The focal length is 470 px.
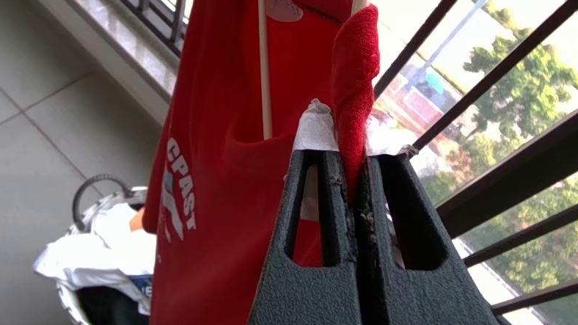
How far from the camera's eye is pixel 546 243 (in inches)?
30.58

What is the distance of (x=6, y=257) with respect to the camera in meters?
1.182

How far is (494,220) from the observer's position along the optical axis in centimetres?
84.2

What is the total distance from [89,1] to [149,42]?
0.211 m

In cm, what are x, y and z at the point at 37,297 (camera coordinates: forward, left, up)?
(115.1, 59.2, -31.5)

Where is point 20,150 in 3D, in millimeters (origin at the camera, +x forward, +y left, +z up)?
(1305, 728, 33)

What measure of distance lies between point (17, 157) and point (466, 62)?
3.787 feet

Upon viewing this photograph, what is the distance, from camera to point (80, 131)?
53.44 inches

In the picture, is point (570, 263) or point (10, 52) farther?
point (10, 52)

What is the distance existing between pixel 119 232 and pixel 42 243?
0.374m

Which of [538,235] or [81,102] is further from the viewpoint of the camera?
[81,102]

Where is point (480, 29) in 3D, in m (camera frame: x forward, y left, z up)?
(0.712, -0.290, 0.202)

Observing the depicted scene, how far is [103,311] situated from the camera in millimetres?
921

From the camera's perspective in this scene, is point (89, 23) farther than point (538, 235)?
Yes

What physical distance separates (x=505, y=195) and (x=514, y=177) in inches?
1.90

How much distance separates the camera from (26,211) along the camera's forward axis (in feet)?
4.056

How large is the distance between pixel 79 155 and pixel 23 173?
142 mm

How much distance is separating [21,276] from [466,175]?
1034mm

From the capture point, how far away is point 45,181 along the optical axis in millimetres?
1277

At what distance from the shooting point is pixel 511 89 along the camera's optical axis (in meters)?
0.715

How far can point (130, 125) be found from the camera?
4.567ft
